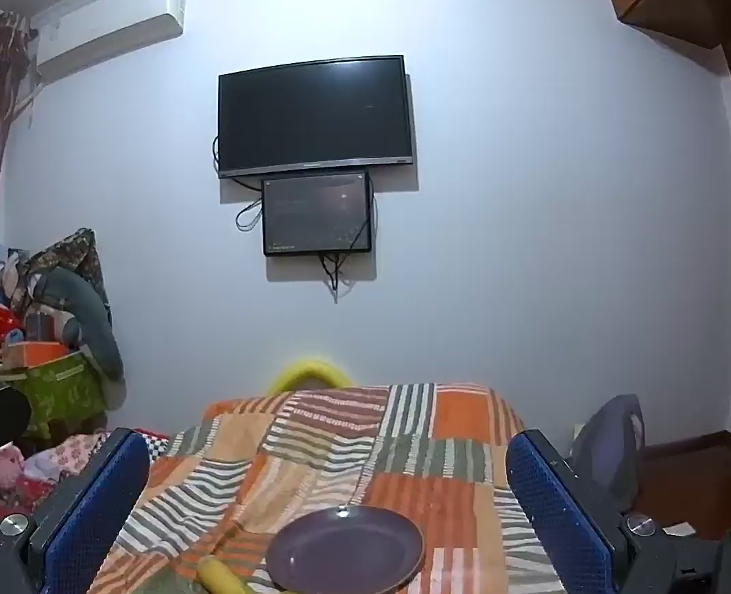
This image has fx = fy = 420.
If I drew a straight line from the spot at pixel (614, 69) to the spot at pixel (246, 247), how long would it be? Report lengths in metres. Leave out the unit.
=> 1.78
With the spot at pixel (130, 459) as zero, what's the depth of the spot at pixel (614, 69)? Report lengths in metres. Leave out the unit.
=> 1.34
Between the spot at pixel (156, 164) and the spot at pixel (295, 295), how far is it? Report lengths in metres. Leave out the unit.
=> 0.83
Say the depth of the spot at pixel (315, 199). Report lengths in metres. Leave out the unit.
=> 1.48
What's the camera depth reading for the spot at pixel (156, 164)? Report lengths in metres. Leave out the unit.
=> 1.58
